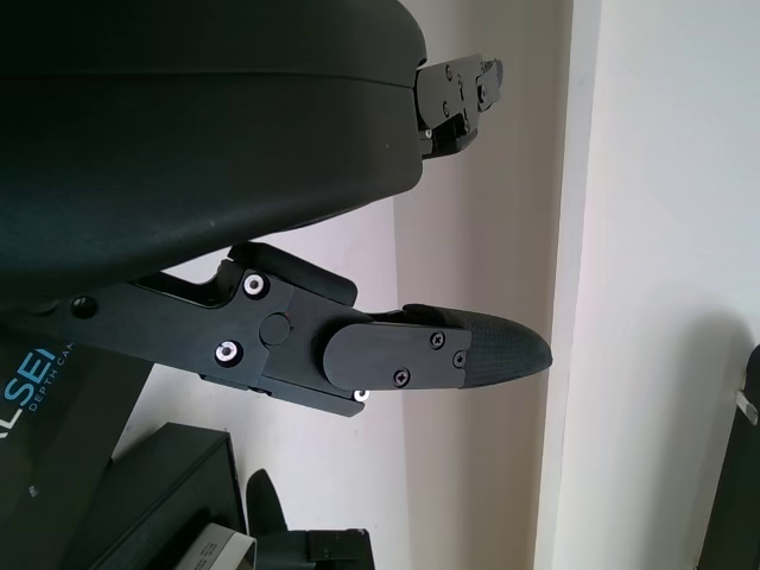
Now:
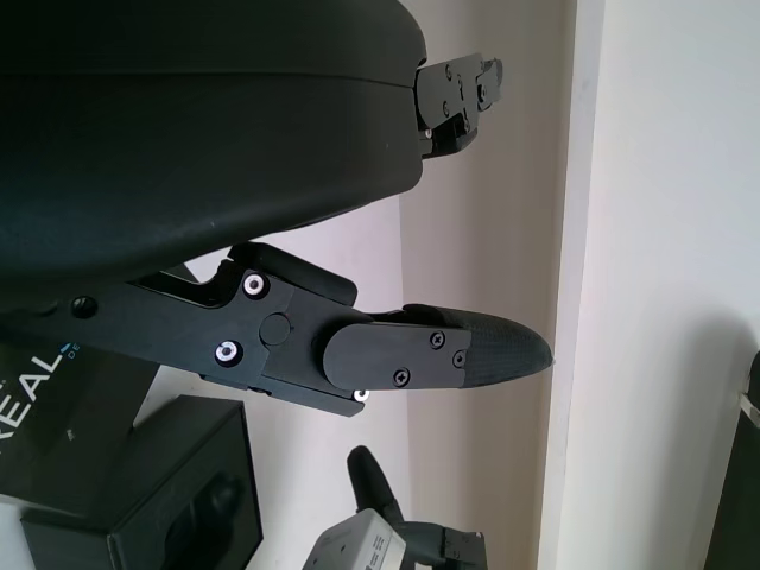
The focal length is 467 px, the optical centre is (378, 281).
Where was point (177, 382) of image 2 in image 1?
[159, 409]
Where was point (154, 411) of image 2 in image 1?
[134, 443]
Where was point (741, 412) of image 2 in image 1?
[737, 409]
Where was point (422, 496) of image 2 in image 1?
[418, 497]
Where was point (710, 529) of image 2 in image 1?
[705, 524]
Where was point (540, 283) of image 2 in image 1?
[537, 283]
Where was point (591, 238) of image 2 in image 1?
[588, 236]
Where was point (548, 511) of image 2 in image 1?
[544, 511]
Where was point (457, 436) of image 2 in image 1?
[453, 437]
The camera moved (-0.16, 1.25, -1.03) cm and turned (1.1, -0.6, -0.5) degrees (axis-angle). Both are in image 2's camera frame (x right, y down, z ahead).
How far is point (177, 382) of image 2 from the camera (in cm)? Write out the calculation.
Same point in image 1: (159, 409)
Lens distortion: small
Without the rotation = (159, 409) rotated by (-1.1, 0.6, 0.5) degrees = (163, 416)
Disparity in y = 416 - 382 = 34 px
Pixels from centre = 416 - 281 = 135 px
Depth = (focal length · move down - pixels from centre · move ahead) / disparity = (467 · 1.25 - 135 · (-1.03)) / 34 = (583.75 - (-139.05)) / 34 = 722.8 / 34 = 21.3 cm
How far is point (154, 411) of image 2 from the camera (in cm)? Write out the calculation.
Same point in image 1: (134, 443)
Lens distortion: small
Without the rotation = (134, 443) rotated by (-1.1, 0.6, 0.5) degrees = (137, 450)
Disparity in y = 450 - 411 = 39 px
Pixels from centre = 450 - 281 = 169 px
Depth = (focal length · move down - pixels from centre · move ahead) / disparity = (467 · 1.25 - 169 · (-1.03)) / 39 = (583.75 - (-174.07)) / 39 = 757.82 / 39 = 19.4 cm
